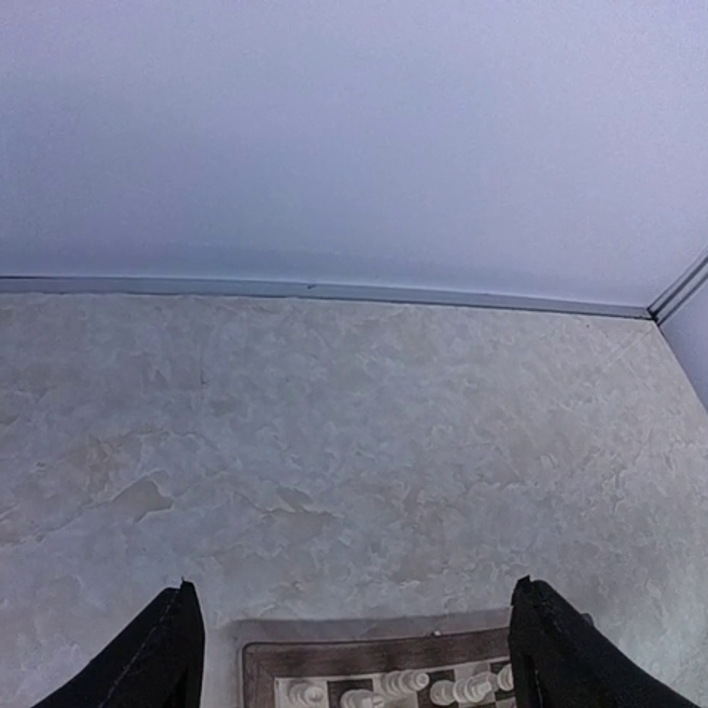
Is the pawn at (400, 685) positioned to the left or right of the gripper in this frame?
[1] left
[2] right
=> 2
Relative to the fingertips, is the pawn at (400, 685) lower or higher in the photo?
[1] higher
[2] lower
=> 2
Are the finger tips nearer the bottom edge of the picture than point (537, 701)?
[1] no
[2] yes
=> 1
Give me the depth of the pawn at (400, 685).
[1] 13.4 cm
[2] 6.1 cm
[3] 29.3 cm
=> 3
